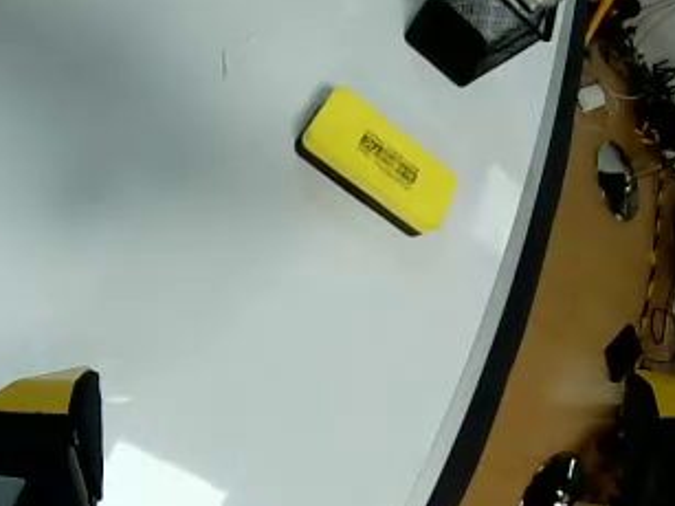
What's the camera's distance to the spot at pixel column 163, row 271 in millimeters? Answer in a sentence. -> Relative to the camera, the spot at pixel column 163, row 271 sits at a depth of 250 mm.
For this image, determine the depth of the spot at pixel column 599, row 113. (in millimeters) Answer in a sentence. -> The distance between the camera and the spot at pixel column 599, row 113 comes out to 1870 mm.
What depth would a depth sensor at the camera report for the spot at pixel column 286, row 491 in millimeters? Answer in a sentence. -> In this image, the depth of the spot at pixel column 286, row 491 is roughly 260 mm.
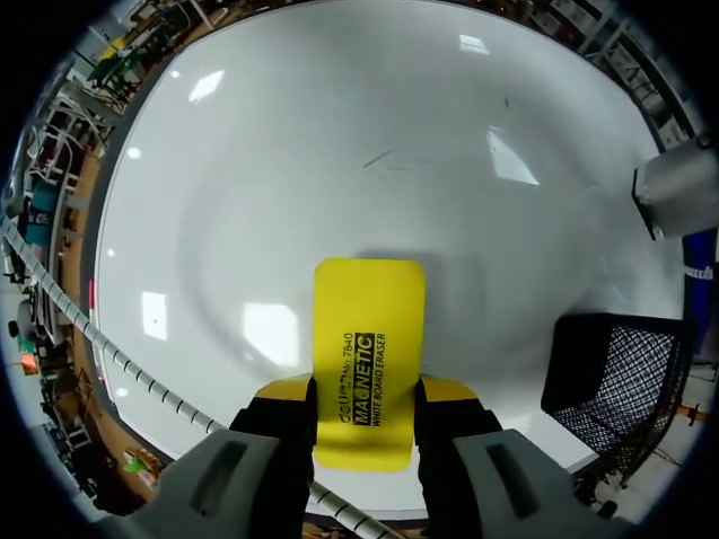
What's the camera's distance to the spot at pixel column 317, row 99 in millimeters? Answer in a sentence. -> Relative to the camera, the spot at pixel column 317, row 99 sits at a depth of 142 mm.
For this image, determine the depth of the spot at pixel column 461, row 118. (in millimeters) Answer in a sentence. -> The distance between the camera and the spot at pixel column 461, row 118 comes out to 132 mm.
What depth would a depth sensor at the camera report for the spot at pixel column 236, row 391 in millimeters? Answer in a sentence. -> In this image, the depth of the spot at pixel column 236, row 391 is roughly 130 mm.
